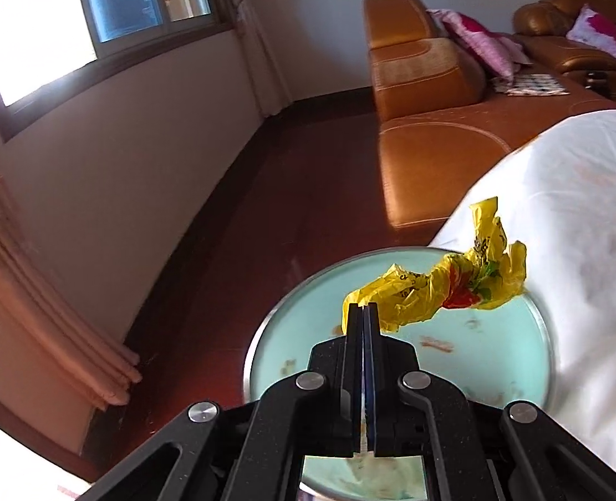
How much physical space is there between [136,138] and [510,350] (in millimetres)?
1397

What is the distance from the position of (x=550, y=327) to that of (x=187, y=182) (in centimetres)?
157.9

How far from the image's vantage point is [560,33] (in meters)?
1.482

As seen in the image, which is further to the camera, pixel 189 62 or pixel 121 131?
pixel 189 62

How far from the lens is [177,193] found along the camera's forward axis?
146.4 cm

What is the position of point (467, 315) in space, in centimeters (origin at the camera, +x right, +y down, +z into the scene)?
(14.9, 6.4, 29.5)

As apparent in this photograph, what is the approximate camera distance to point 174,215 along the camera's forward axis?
4.716ft

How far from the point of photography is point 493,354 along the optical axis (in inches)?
10.99

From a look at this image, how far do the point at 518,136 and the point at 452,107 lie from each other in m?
0.344

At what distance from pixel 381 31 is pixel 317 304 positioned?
4.324ft

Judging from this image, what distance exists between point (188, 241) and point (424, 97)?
114.8cm

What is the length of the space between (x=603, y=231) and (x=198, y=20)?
223.1 centimetres

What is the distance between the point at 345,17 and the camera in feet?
6.914

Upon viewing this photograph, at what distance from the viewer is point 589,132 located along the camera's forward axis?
1.085 ft

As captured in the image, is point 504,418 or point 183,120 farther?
point 183,120

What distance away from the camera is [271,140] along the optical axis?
2.390m

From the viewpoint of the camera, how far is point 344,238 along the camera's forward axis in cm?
136.5

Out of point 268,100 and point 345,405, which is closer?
point 345,405

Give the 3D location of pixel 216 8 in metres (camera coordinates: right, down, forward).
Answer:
(-0.692, -1.602, 1.836)

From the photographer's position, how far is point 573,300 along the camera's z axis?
0.595 ft

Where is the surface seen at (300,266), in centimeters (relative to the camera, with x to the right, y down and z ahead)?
(-3.0, 5.9, 131.5)

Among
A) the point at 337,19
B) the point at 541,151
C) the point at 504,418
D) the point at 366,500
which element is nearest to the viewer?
the point at 504,418

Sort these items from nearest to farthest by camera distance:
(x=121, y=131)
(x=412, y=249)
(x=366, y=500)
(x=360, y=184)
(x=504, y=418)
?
(x=504, y=418) → (x=366, y=500) → (x=412, y=249) → (x=121, y=131) → (x=360, y=184)
